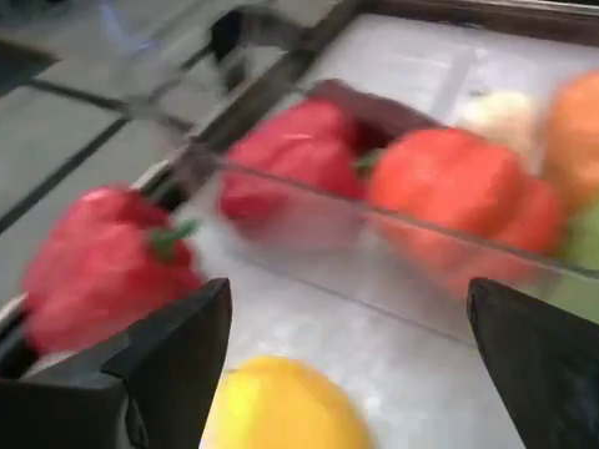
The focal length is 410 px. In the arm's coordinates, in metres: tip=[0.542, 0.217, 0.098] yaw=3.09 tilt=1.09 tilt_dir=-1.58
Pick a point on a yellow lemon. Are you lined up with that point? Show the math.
Yellow lemon: pixel (281, 402)
Spot straight below the gripper: (354, 410)
Error right in the image ≈ -0.026 m
Error up in the image ≈ -0.009 m
Image right, in the arm's axes = (cos(yaw), sin(yaw)) = (cos(3.09), sin(3.09)) = (-0.999, 0.052)
Image up, in the arm's axes = (-sin(yaw), cos(yaw)) = (-0.052, -0.999)
Move = error right × image right + error up × image up = -0.026 × (-0.999, 0.052) + (-0.009) × (-0.052, -0.999) = (0.026, 0.008) m
Goal = tip + move = (0.542, 0.217) + (0.026, 0.008) = (0.568, 0.225) m
Length of the move = √(0.026² + 0.008²) = 0.027 m
Lined up (within 0.02 m)? 0.027 ≥ 0.02, so no
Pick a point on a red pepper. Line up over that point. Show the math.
Red pepper: pixel (102, 265)
Spot straight below the gripper: (354, 410)
Error right in the image ≈ -0.097 m
Error up in the image ≈ 0.039 m
Image right, in the arm's axes = (cos(yaw), sin(yaw)) = (cos(3.09), sin(3.09)) = (-0.999, 0.052)
Image up, in the arm's axes = (-sin(yaw), cos(yaw)) = (-0.052, -0.999)
Move = error right × image right + error up × image up = -0.097 × (-0.999, 0.052) + 0.039 × (-0.052, -0.999) = (0.095, -0.044) m
Goal = tip + move = (0.542, 0.217) + (0.095, -0.044) = (0.637, 0.173) m
Length of the move = √(0.095² + (-0.044)²) = 0.105 m
Already lined up (within 0.02 m)? 0.105 ≥ 0.02, so no
